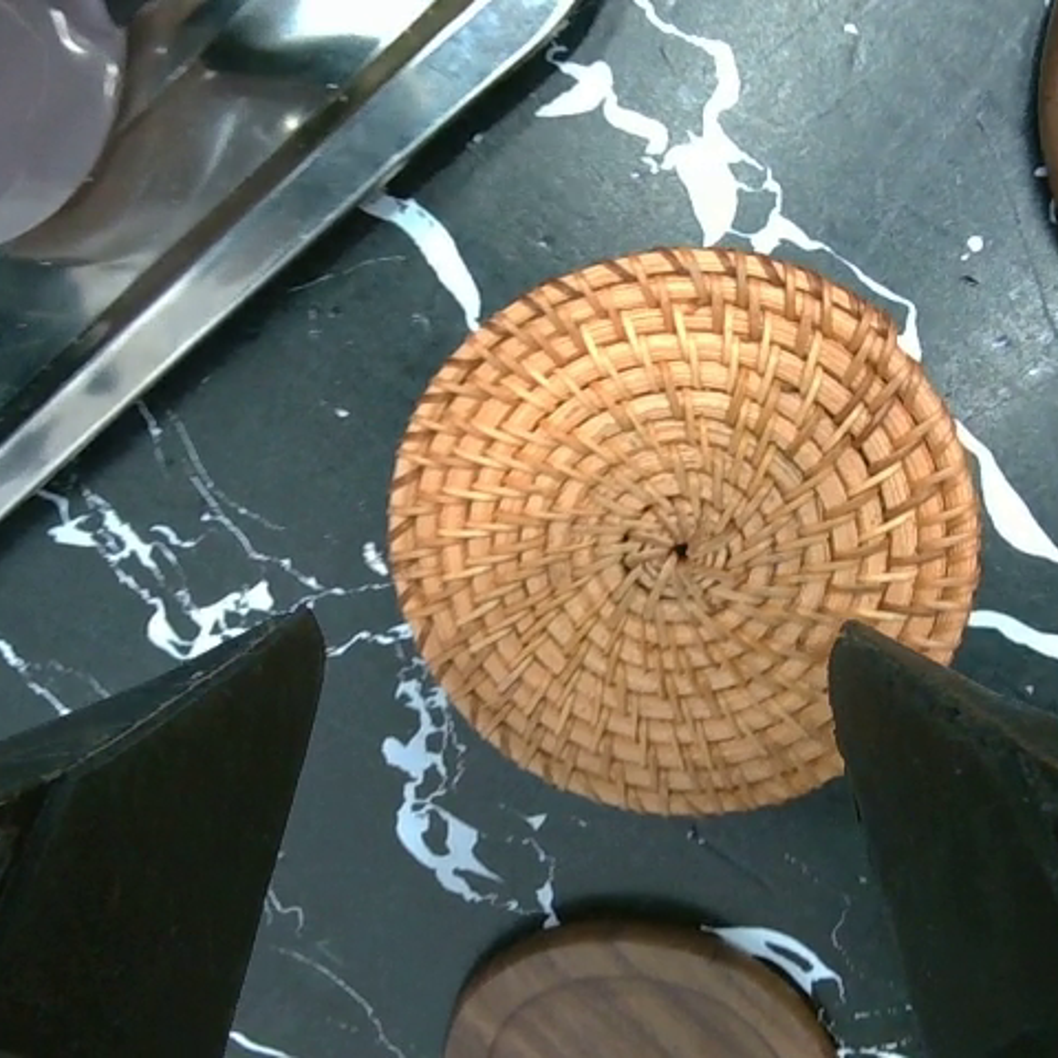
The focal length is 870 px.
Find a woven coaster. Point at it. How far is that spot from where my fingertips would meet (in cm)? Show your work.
Where the fingertips would meet: at (570, 644), depth ≈ 14.9 cm
Woven coaster: at (682, 530), depth ≈ 15.5 cm
Forward = object depth - fingertip depth = 15.5 - 14.9 = 0.6 cm
Right of the fingertips ≈ 2.0 cm
Down from the fingertips ≈ -2.0 cm
Distance = sqrt(forward^2 + right^2 + down^2) = sqrt(0.6^2 + 2.0^2 + (-2.0)^2) = 2.9 cm
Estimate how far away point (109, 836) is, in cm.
8.5
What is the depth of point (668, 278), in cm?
14.5
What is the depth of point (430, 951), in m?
0.197
